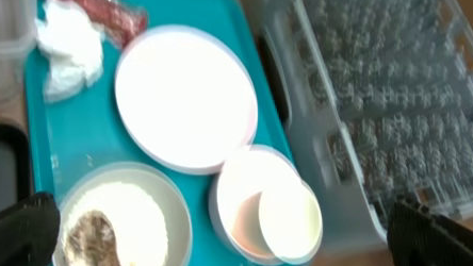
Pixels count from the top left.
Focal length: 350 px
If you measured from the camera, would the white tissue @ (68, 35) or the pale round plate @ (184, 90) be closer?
The nearer one is the white tissue.
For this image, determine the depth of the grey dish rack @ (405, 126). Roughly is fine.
Maybe 58 centimeters.
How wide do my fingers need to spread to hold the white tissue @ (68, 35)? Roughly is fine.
Around 6 centimeters across.
